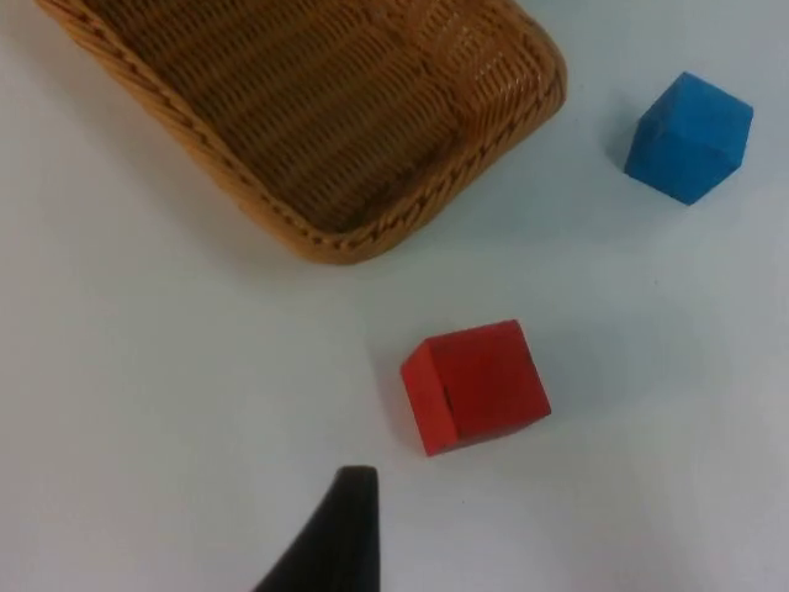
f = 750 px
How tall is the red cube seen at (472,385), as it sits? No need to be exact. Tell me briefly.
It stands 0.05 m high.
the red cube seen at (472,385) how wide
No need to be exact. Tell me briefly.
The red cube seen at (472,385): about 0.06 m.
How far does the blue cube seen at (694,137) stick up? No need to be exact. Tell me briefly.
I'd say 0.05 m.
